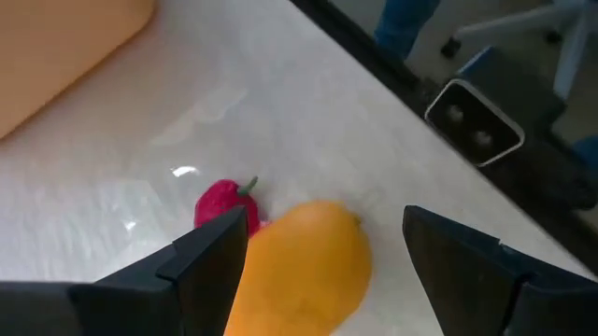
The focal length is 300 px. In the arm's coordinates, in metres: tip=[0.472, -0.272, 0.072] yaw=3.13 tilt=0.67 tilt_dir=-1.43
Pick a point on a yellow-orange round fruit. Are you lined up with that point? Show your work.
Yellow-orange round fruit: at (299, 271)
Going straight down, the gripper lands at: (331, 231)
Error right in the image ≈ -0.013 m
Error up in the image ≈ -0.016 m
Image right, in the arm's axes = (cos(yaw), sin(yaw)) = (cos(3.13), sin(3.13)) = (-1.000, 0.012)
Image up, in the arm's axes = (-sin(yaw), cos(yaw)) = (-0.012, -1.000)
Move = error right × image right + error up × image up = -0.013 × (-1.000, 0.012) + (-0.016) × (-0.012, -1.000) = (0.013, 0.016) m
Target = tip + move = (0.472, -0.272) + (0.013, 0.016) = (0.485, -0.256) m
Distance to move = √(0.013² + 0.016²) = 0.021 m
Lined up (within 0.02 m)? 0.021 ≥ 0.02, so no
